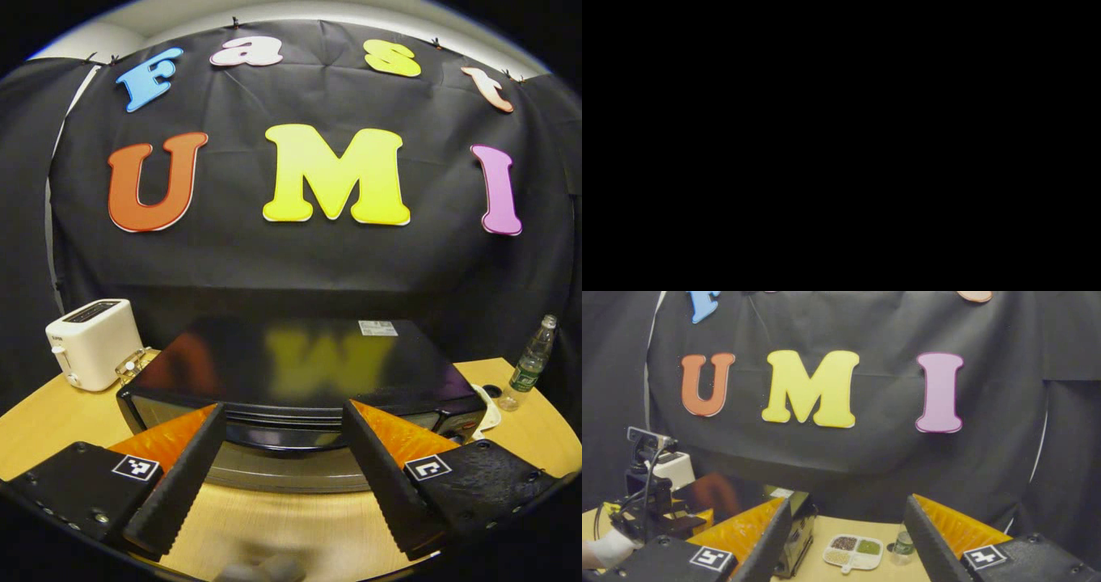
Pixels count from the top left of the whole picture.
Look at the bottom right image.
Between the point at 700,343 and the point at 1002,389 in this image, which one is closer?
the point at 1002,389

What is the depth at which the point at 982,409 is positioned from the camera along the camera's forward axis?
681 mm

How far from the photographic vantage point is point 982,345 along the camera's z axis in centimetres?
61.8

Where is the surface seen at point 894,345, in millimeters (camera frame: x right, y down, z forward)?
(179, -342, 700)

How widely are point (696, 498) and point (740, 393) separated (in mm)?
497

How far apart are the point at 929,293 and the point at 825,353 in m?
0.46

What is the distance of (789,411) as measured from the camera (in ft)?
2.64

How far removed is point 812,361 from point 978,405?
0.61 m

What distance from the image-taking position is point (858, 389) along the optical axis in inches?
29.52

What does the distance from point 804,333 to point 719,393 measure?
43.8 cm

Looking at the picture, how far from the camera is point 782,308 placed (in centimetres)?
73.6

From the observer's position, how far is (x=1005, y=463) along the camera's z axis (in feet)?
2.29

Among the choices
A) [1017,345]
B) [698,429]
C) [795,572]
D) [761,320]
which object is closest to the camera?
[795,572]

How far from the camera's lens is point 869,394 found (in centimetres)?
74.5

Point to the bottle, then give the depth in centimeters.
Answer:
(903,544), 51.9 centimeters

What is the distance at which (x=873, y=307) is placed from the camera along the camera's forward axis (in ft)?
2.23

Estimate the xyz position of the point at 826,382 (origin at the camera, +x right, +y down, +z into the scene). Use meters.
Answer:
(-0.052, -0.207, 0.766)

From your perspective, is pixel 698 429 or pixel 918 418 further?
pixel 698 429
